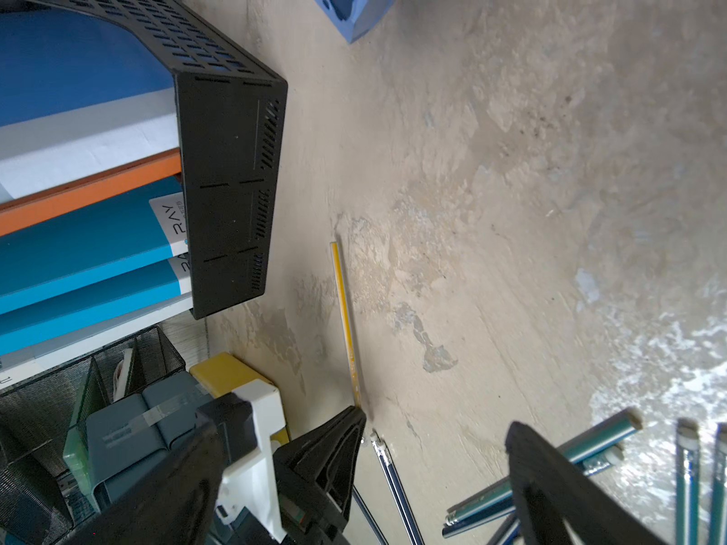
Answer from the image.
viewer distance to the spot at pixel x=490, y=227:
174 mm
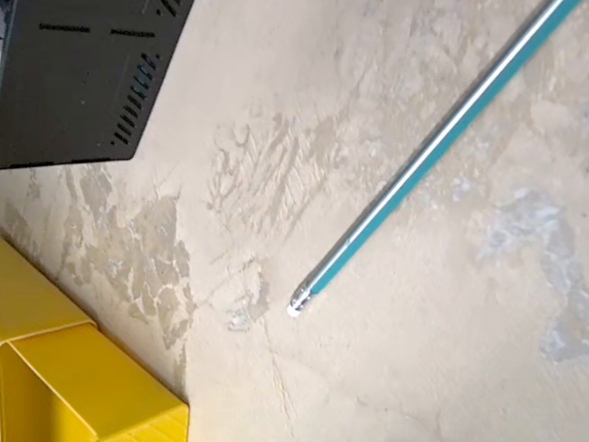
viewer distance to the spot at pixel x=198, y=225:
340 mm
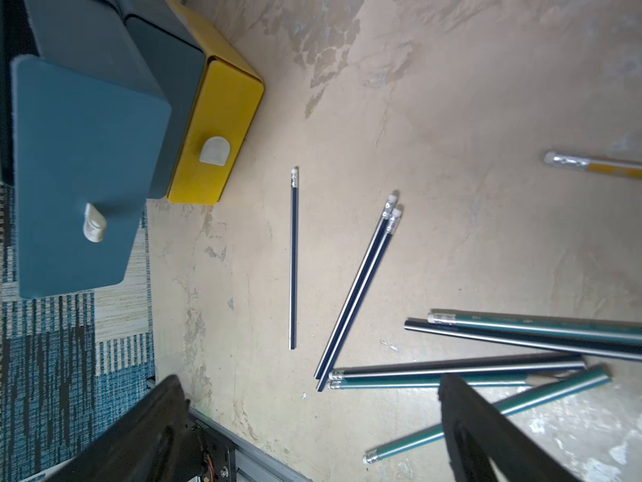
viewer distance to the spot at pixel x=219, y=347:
424 mm
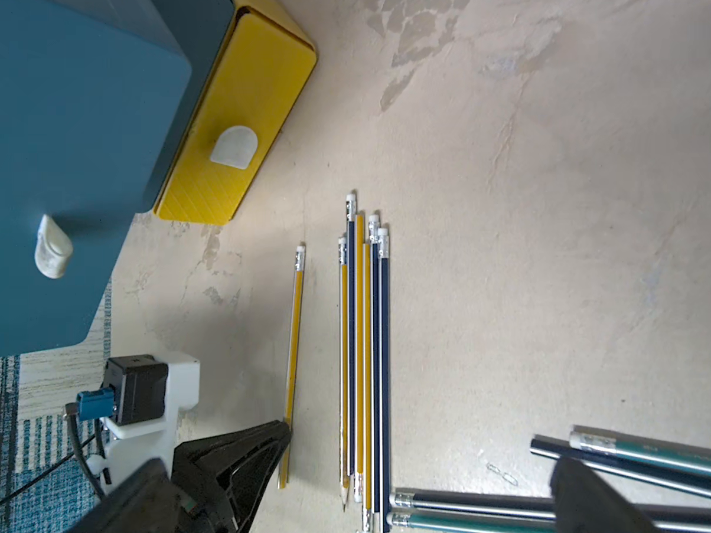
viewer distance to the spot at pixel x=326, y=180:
319 mm
